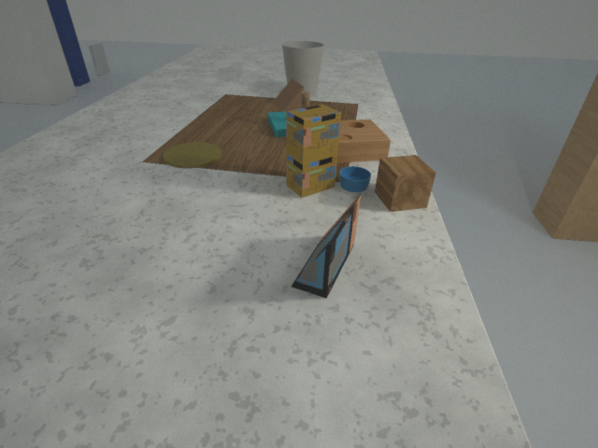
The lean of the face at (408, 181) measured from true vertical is 0°.
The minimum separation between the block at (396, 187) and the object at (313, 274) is 8.1 centimeters.
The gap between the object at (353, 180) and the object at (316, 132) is 0.6 centimeters.
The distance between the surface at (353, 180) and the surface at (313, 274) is 18.5 centimeters.
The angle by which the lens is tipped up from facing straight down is 55°.
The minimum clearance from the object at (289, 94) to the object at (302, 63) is 2.0 centimeters.
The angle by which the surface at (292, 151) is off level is 90°.
